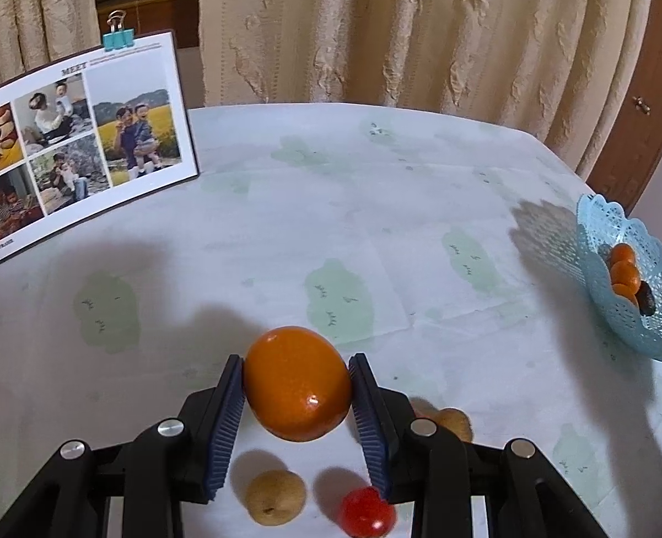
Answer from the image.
camera-to-round table at pixel 355,222 distance	274mm
Euclidean the spot at 261,289–the small brown fruit at pixel 274,496	130mm
the red cherry tomato at pixel 366,512 distance from viewpoint	117mm
